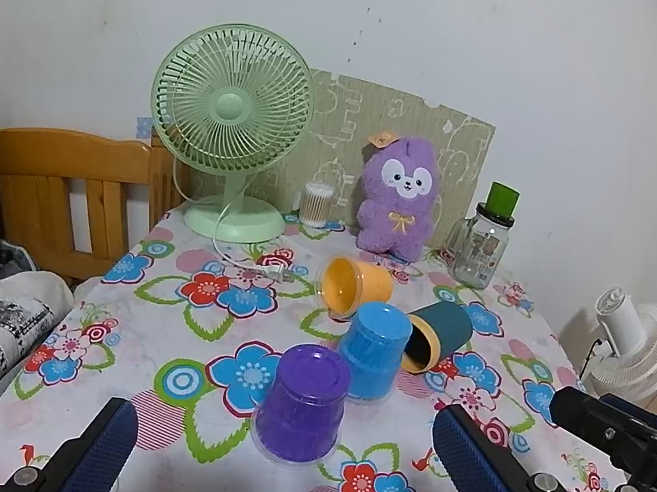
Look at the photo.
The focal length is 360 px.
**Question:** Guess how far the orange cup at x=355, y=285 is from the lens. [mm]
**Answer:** About 420 millimetres.

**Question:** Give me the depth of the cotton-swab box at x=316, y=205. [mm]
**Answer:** About 633 millimetres.

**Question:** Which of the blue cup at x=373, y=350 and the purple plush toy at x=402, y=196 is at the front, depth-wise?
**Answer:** The blue cup.

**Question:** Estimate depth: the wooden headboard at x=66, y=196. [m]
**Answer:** About 0.697 metres.

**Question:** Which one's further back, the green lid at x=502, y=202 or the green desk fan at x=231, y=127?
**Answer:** The green lid.

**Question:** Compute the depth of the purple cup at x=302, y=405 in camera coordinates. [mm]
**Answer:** About 230 millimetres.

